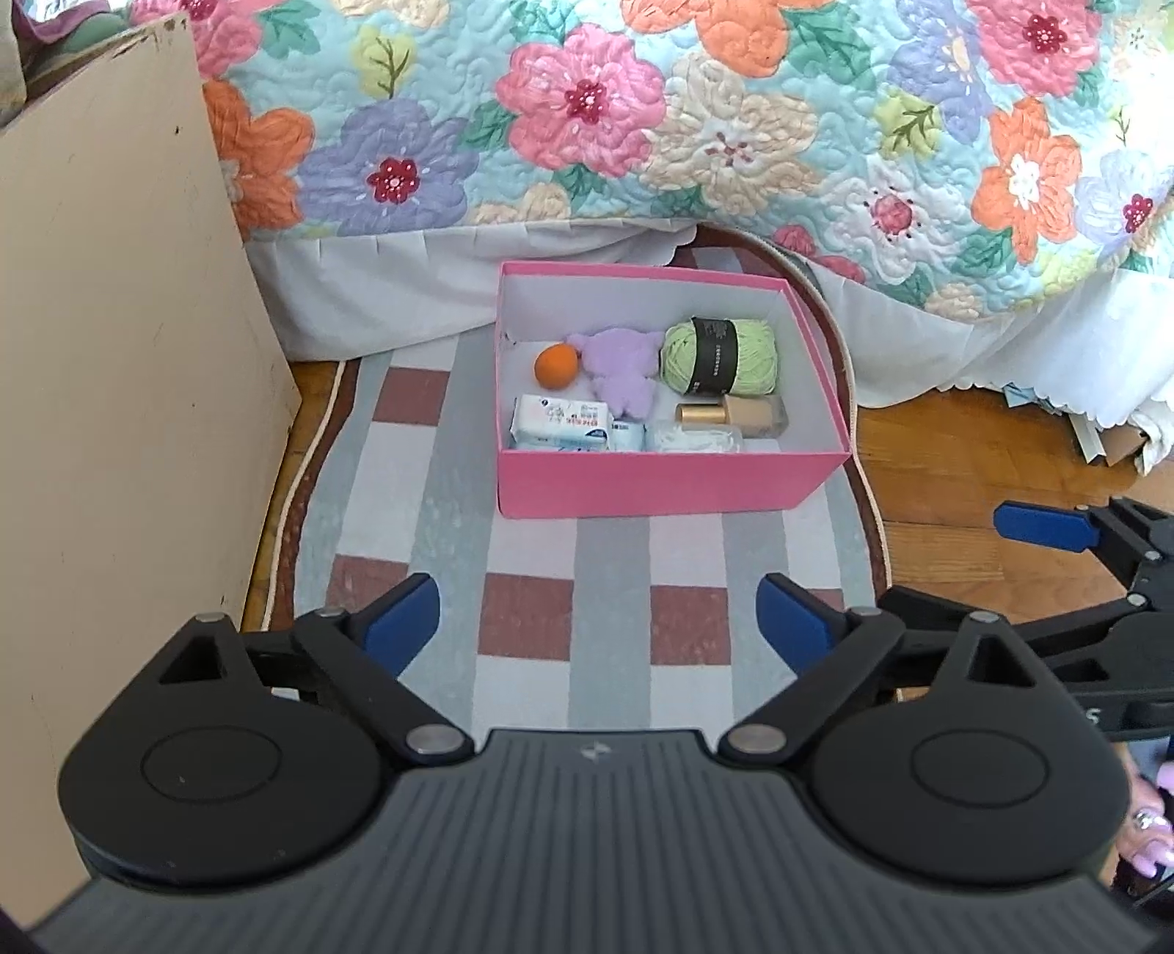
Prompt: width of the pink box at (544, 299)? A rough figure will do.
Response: Roughly 0.31 m.

